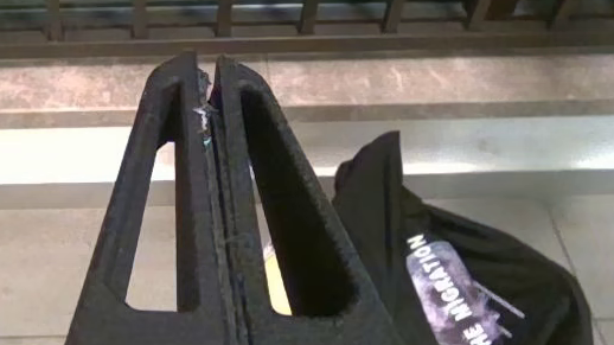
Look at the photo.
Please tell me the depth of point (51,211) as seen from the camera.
1.29 metres

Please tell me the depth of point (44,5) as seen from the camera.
1.07 metres

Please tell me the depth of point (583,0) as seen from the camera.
1.26 metres

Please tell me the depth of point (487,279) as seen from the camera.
0.96 metres

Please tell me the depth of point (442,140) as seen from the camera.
1.33 metres

